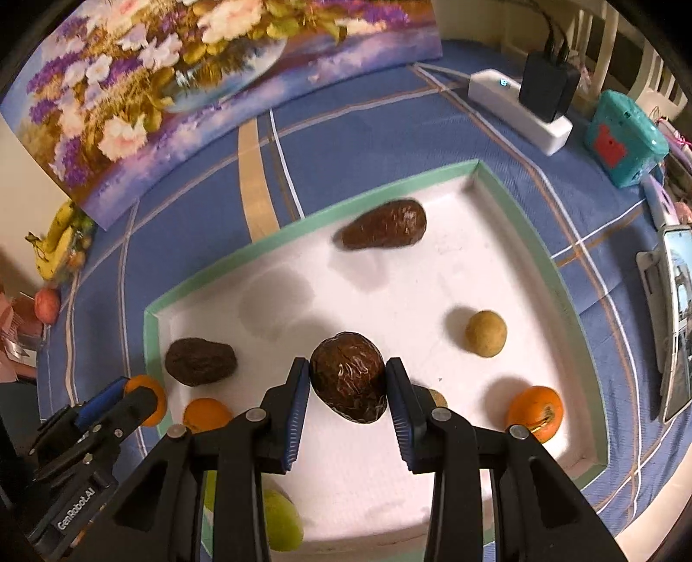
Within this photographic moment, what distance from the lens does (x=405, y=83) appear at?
0.229 m

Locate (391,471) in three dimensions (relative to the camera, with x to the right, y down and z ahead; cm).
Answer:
(2.8, 10.7, 13.5)

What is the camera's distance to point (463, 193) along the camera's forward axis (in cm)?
17.3

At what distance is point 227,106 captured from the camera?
239 millimetres

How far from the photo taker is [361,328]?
0.541 feet

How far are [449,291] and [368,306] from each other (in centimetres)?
5.3

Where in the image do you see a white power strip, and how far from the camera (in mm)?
[517, 110], 164 mm

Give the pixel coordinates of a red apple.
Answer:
[46, 305]

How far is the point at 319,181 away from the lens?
0.659 feet

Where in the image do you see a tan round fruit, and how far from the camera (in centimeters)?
(485, 334), 12.6 centimeters

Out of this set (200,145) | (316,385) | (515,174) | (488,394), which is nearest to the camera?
(316,385)

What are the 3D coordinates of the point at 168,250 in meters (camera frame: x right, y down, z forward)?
(-0.182, -0.048, 0.228)

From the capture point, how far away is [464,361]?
145 mm

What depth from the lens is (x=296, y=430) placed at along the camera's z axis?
80 mm

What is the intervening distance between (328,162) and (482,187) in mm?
126

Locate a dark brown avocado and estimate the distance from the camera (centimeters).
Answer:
(348, 383), 10.4 centimeters

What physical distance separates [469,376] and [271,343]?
130 mm

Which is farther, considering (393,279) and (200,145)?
(200,145)

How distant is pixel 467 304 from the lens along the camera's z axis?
0.153 metres

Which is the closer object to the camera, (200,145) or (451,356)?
(451,356)

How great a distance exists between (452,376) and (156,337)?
0.227m
